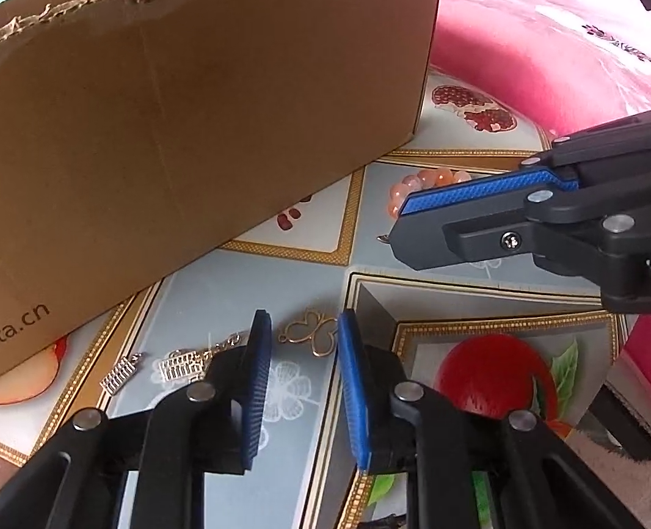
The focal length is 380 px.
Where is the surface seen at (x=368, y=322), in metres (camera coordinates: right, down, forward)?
(0.016, 0.021, 0.134)

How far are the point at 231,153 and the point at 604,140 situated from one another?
0.423ft

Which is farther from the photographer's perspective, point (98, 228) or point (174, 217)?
point (174, 217)

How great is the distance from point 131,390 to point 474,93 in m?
0.268

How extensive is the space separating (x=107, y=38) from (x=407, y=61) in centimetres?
12.9

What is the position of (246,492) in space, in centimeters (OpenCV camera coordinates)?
(-2.3, 7.0, 9.7)

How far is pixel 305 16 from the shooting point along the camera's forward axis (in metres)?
0.101

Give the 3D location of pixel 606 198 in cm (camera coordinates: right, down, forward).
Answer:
(6.1, -1.3, 6.3)

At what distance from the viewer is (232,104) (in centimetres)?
10.8

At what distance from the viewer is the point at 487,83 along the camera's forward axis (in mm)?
274

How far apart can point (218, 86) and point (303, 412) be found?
0.105 meters

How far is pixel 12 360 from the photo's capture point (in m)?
0.107

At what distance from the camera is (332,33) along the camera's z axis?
113mm

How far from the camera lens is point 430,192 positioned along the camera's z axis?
114mm

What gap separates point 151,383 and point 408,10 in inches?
6.95

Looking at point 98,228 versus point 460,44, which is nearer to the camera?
point 98,228

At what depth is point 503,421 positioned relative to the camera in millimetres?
72

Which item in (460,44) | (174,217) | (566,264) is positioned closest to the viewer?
(566,264)

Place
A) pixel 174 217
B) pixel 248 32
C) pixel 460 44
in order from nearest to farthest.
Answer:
pixel 248 32 < pixel 174 217 < pixel 460 44

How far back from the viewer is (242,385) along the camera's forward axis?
85mm

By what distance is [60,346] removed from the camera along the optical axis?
120 millimetres

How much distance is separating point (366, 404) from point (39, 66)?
10.9cm

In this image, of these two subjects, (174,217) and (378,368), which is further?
(174,217)
